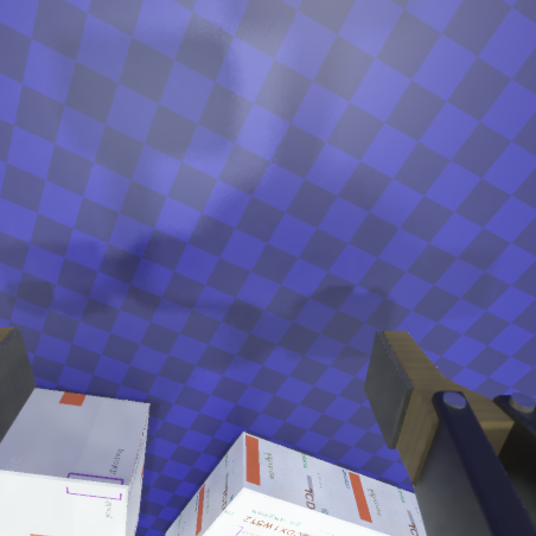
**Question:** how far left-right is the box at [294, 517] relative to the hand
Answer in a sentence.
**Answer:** Measured sideways from the fingers, the position of the box at [294, 517] is 4 cm right.

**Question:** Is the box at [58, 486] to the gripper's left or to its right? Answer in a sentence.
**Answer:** In this image, the box at [58, 486] sits on the gripper's left.

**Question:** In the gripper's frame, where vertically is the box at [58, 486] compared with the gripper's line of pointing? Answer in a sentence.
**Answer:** Looking through the wrist camera, the vertical separation between the gripper's forward line and the box at [58, 486] is 6 cm down.

